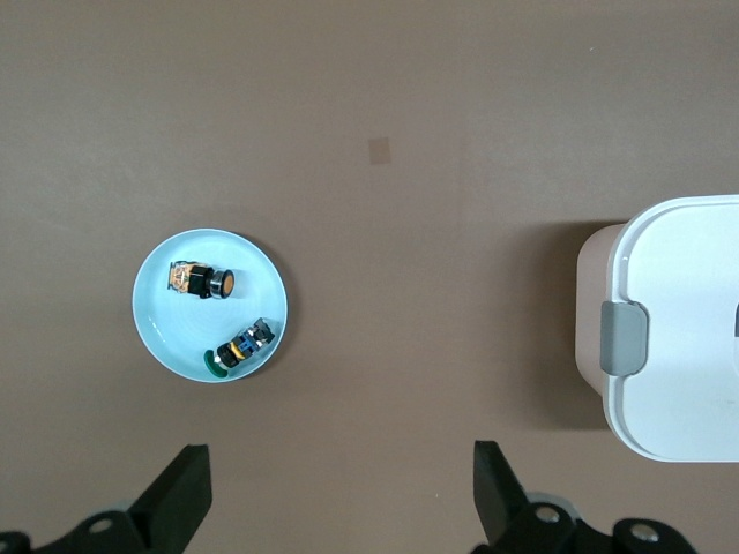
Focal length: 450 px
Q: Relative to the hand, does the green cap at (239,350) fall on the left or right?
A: Left
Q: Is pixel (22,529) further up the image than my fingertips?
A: No
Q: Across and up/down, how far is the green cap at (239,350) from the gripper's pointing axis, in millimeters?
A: Left by 144 mm, down by 47 mm
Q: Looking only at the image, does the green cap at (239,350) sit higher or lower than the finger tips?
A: Higher
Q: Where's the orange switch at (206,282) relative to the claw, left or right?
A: Left
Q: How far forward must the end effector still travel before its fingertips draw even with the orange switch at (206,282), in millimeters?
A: 351 mm
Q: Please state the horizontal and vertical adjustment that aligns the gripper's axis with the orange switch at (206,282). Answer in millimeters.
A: Left by 182 mm, up by 32 mm
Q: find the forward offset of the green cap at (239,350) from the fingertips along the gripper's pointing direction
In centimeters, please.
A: 34.7 cm
